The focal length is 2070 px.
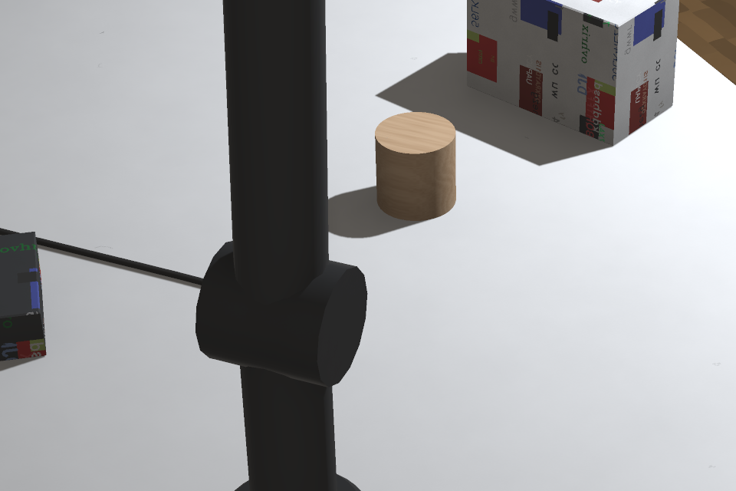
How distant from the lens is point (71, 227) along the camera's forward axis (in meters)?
1.219

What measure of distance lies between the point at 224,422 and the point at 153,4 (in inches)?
18.54

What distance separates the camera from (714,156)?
1264mm

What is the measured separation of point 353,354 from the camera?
0.900m

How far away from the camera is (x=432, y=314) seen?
44.74 inches

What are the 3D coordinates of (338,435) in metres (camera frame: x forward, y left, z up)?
(1.053, 0.015, -0.097)

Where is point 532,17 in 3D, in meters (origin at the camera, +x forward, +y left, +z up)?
(1.275, -0.101, 0.141)

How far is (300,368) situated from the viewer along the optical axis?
870mm

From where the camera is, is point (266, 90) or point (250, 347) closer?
point (266, 90)

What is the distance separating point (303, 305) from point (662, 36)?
0.486 m

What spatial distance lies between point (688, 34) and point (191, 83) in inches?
59.51

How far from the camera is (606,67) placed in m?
1.251

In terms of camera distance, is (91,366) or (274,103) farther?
(91,366)

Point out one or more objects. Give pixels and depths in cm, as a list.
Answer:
- cylinder (415, 166): 119.3 cm

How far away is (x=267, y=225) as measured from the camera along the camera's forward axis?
0.847m

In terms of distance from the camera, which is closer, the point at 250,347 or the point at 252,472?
the point at 250,347

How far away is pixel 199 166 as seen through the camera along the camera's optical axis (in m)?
1.270

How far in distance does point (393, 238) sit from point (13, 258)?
0.718 ft
